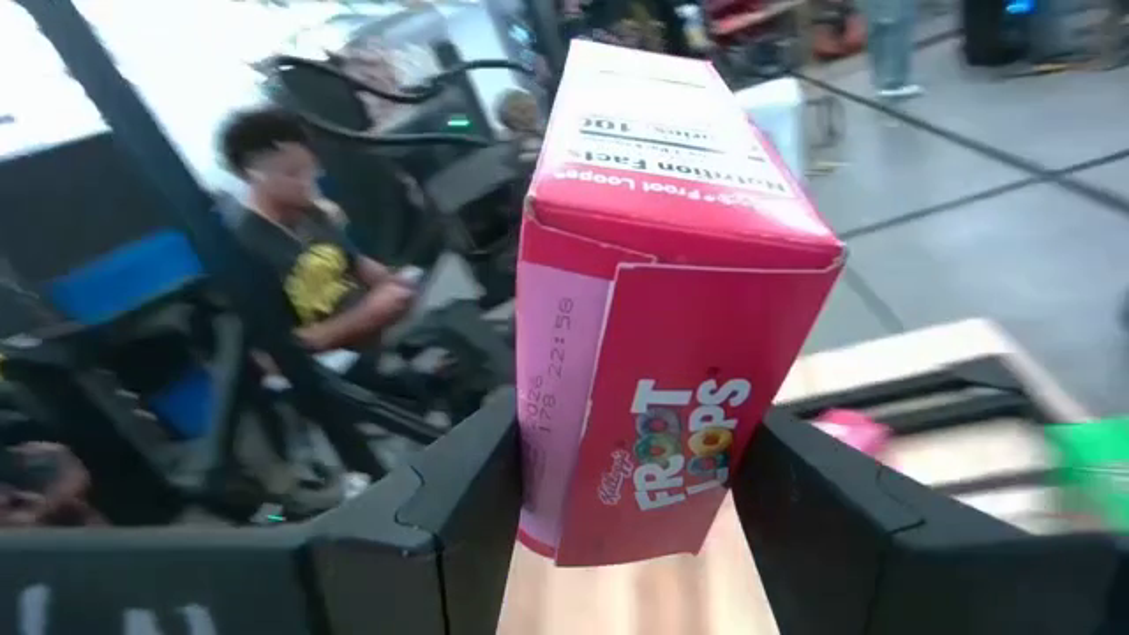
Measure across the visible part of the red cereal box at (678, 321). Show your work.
Real size ≈ 4.1 cm
Opposite edges: (517, 294), (801, 342)
Apparent size = √((801 - 517)² + (342 - 294)²) = 288 px
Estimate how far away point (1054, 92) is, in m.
3.308
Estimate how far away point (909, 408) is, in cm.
61.4
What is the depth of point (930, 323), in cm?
203.6
